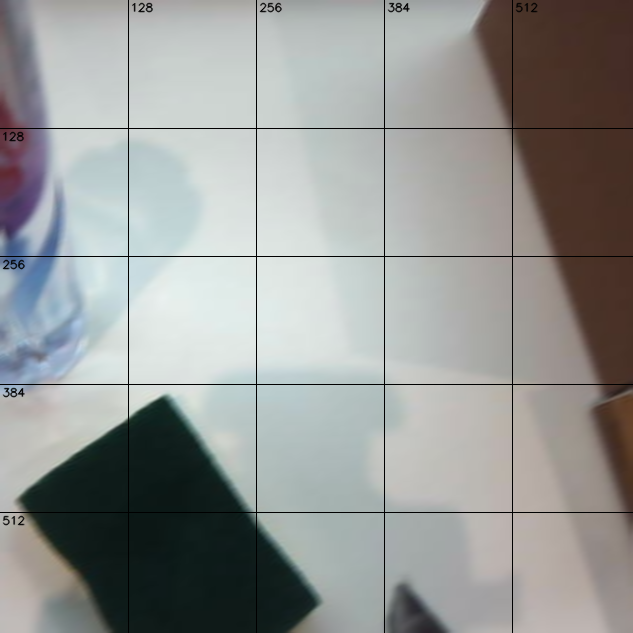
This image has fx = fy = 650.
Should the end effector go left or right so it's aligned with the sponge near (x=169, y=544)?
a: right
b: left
b: left

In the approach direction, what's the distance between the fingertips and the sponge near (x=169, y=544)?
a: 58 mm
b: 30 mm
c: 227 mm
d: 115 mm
d: 115 mm

